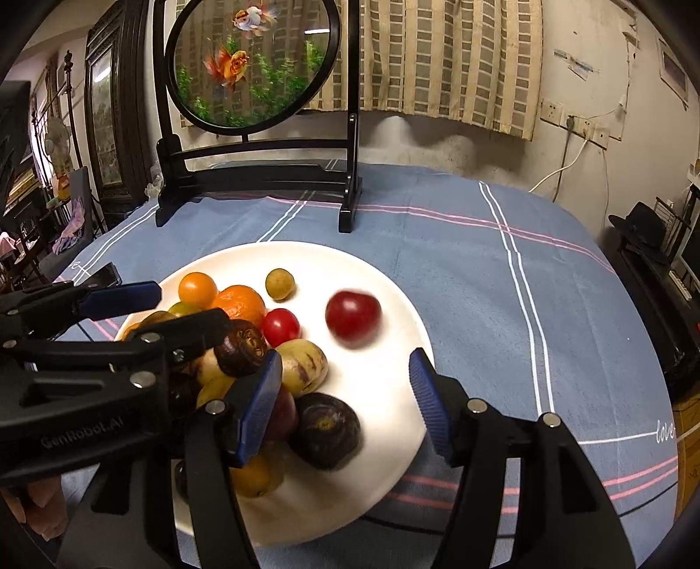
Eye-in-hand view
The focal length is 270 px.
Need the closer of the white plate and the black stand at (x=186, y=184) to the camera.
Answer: white plate
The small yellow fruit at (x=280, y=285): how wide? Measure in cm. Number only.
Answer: 2.6
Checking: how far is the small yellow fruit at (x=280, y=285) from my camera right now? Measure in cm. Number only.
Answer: 22.6
